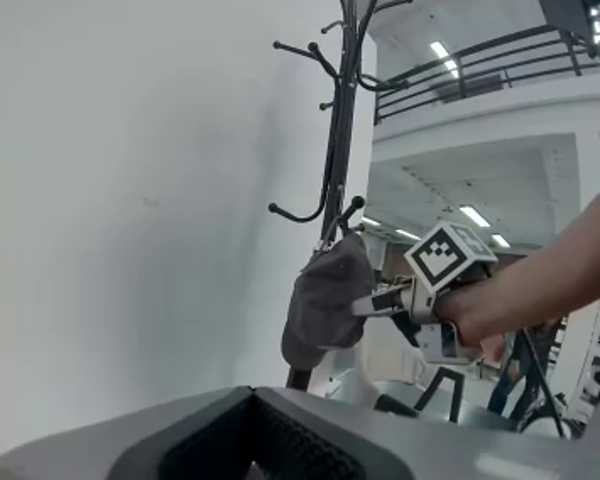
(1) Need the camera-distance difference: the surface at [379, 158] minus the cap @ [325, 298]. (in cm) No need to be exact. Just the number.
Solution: 300
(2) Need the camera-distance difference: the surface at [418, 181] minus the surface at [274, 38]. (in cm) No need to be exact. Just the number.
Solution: 313
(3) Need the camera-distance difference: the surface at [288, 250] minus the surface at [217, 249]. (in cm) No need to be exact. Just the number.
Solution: 16
